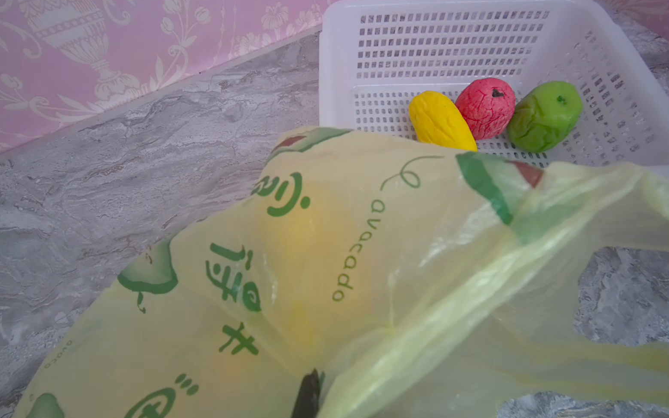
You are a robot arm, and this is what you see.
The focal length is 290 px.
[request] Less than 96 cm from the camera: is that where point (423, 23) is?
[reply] Yes
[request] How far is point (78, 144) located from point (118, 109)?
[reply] 7.6 cm
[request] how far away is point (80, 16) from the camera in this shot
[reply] 36.7 cm
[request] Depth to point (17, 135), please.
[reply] 41.8 cm
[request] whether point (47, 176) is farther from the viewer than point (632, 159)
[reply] Yes
